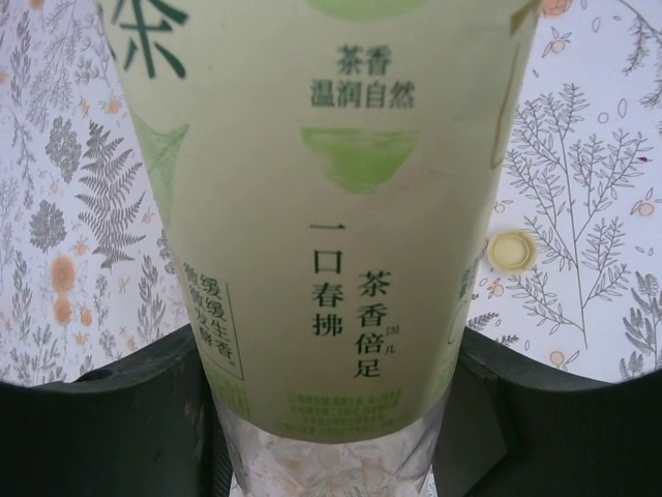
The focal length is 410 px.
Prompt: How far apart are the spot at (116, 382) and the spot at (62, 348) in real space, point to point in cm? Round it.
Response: about 47 cm

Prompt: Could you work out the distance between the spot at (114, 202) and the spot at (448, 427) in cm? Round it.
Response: about 42 cm

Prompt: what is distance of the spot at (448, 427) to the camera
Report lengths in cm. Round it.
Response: about 10 cm

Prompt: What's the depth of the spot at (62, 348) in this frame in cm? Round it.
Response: about 45 cm

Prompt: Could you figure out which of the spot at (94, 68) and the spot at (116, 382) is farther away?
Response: the spot at (94, 68)

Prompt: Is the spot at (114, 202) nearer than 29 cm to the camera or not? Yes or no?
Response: no

